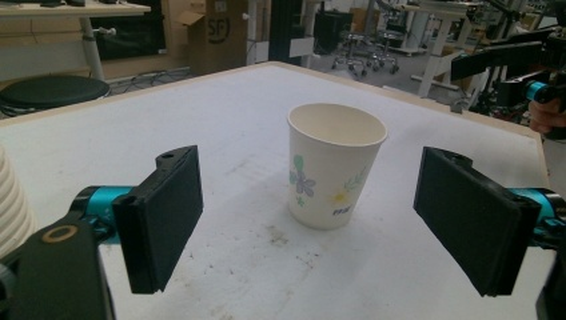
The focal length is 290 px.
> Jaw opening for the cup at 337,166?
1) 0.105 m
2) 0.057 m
2)
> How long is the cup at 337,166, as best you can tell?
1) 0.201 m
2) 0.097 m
2)
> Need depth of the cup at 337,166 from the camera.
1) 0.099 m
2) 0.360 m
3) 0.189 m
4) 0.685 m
3)
